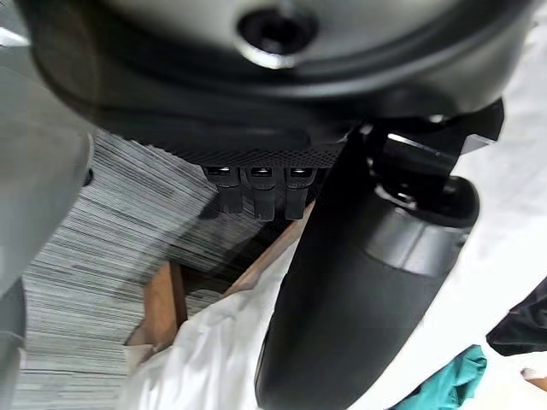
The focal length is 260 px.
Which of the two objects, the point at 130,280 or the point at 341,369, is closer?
the point at 341,369

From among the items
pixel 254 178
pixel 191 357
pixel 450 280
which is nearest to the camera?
pixel 254 178

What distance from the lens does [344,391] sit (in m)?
0.079

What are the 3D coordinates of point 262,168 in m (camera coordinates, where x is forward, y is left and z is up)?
(0.126, 0.011, 0.023)

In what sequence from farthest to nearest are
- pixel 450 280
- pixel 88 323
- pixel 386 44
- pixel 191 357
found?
pixel 88 323, pixel 191 357, pixel 450 280, pixel 386 44

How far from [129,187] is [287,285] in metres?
0.794

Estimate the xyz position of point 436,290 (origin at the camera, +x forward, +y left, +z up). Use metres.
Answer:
(0.065, -0.037, -0.019)

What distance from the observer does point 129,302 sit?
101.2 cm

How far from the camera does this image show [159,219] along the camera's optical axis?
83.5 centimetres

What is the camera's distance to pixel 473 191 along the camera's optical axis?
0.063 metres

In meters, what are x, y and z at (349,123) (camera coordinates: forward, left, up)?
(0.060, -0.015, 0.021)

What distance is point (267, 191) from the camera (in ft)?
0.493

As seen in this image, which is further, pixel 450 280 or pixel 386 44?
pixel 450 280

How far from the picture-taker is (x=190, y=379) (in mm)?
529

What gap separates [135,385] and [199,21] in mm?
779

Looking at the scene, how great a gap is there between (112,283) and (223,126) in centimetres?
108.4

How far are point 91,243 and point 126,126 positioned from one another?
93.5cm

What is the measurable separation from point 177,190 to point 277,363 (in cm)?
79.3

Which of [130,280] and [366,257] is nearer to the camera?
[366,257]

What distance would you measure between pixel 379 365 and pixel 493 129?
6.8cm

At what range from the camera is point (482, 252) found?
13.68 inches

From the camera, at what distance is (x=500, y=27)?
4.3cm

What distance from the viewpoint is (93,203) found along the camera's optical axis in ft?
2.382
